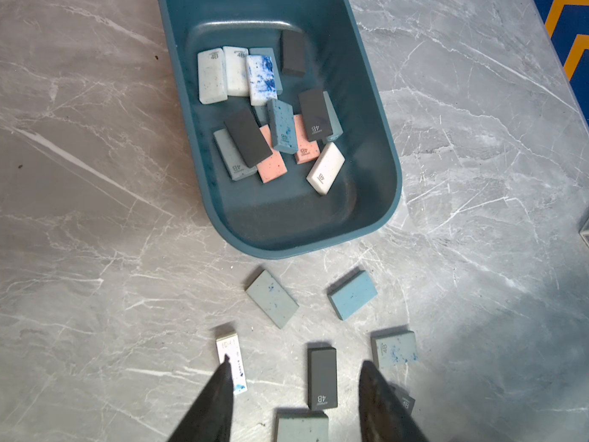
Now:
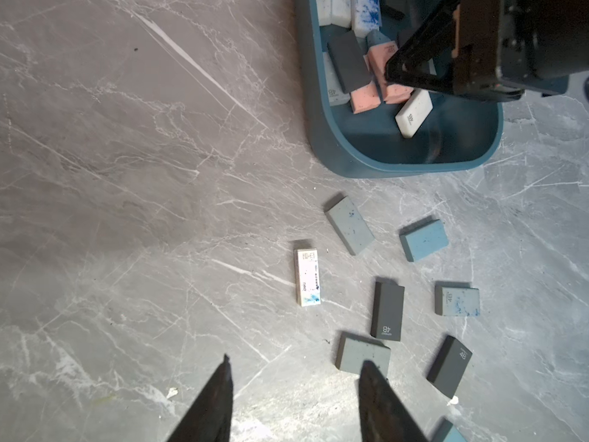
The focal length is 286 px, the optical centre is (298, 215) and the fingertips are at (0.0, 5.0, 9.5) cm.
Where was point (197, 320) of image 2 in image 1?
[116, 438]
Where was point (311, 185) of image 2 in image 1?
[228, 265]
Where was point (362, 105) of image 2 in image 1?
[269, 175]
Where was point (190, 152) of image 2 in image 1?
[91, 261]
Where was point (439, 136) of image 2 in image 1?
[354, 188]
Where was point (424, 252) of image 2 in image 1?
[352, 308]
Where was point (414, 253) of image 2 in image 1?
[341, 312]
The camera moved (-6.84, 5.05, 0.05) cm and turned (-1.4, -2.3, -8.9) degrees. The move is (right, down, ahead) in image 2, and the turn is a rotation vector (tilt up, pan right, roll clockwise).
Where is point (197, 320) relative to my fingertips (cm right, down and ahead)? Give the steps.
Match in image 1: (116, 438)
Lens distortion: small
Corrected for the turn = (116, 438) rotated by (1.4, 2.3, 8.9) degrees = (105, 393)
Parallax in x = 105 - 197 = -92 px
Pixels from centre = 105 - 298 = -193 px
Depth = (focal length × move right - pixels from centre × move ahead) / parallax = (286 × (-6.84) - (-193) × 0.05) / (-92) = (-1956.24 - (-9.65)) / (-92) = -1946.59 / (-92) = 21.2 cm
Right of the camera ≈ -7.5 cm
Down from the camera ≈ 7.3 cm
From the fingertips = (right, down, depth) - fingertips = (-7.5, 7.3, 21.2) - (0.0, 5.0, 9.5) = (-7.5, 2.3, 11.7) cm
Would the fingertips close on that exact spot? no
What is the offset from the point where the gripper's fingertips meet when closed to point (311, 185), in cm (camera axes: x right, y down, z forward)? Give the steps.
Match in image 1: (228, 265)
Lens distortion: small
Corrected for the turn = (228, 265) rotated by (1.4, 2.3, 8.9) degrees = (234, 247)
Parallax in x = 234 - 311 = -77 px
Pixels from centre = 234 - 298 = -64 px
Depth = (focal length × move right - pixels from centre × move ahead) / parallax = (286 × (-6.84) - (-64) × 0.05) / (-77) = (-1956.24 - (-3.2)) / (-77) = -1953.04 / (-77) = 25.4 cm
Right of the camera ≈ 1.2 cm
Down from the camera ≈ -2.5 cm
From the fingertips = (right, down, depth) - fingertips = (1.2, -2.5, 25.4) - (0.0, 5.0, 9.5) = (1.2, -7.5, 15.9) cm
Would the fingertips close on that exact spot? no
